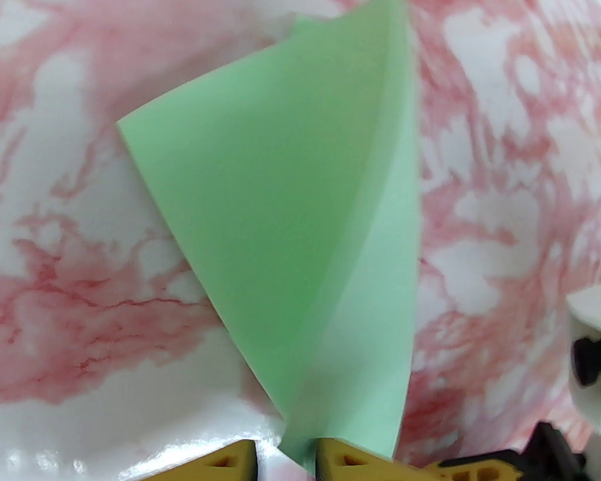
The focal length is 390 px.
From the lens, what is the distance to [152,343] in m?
0.095

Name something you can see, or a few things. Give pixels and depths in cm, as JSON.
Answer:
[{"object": "paper plane", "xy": [294, 193], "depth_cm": 10.6}]

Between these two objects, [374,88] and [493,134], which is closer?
[374,88]

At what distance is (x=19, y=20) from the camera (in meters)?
0.072

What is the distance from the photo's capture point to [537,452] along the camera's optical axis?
134mm

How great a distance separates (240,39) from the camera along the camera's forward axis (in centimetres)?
10.3

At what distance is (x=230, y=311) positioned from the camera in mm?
103

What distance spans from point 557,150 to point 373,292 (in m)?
0.170

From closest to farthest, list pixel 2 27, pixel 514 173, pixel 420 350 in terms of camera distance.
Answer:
pixel 2 27
pixel 420 350
pixel 514 173

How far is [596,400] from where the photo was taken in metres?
0.091

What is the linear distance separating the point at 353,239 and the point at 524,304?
12.3 cm

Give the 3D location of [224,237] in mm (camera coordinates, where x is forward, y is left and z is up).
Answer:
(98, 19, 1)

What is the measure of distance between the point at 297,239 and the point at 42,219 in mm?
68

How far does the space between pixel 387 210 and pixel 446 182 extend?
0.039m

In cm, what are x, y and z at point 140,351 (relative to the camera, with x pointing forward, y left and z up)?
(9.4, 4.2, -2.9)

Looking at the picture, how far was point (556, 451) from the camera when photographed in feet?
0.398

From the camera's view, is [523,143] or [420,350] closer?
[420,350]

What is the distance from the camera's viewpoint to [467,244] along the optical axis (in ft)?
0.490
